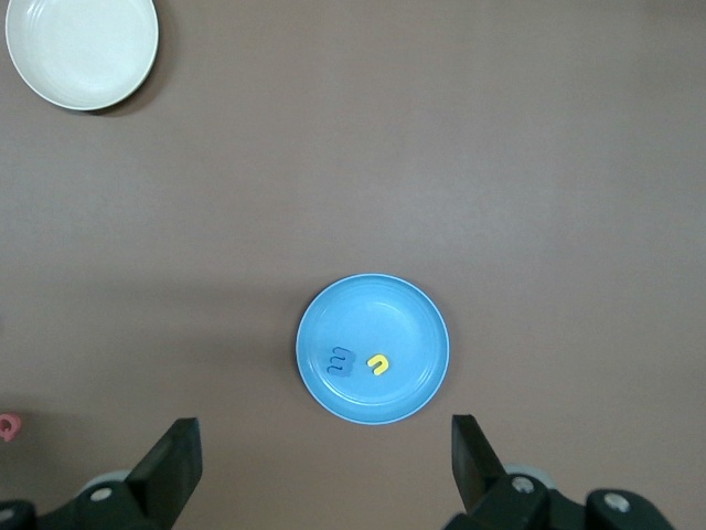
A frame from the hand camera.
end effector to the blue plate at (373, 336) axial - 39.5 cm
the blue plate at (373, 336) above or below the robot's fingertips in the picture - above
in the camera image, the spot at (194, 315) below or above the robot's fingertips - above
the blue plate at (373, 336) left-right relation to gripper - right
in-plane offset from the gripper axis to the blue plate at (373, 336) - right by 3.8 cm / down by 7.8 cm
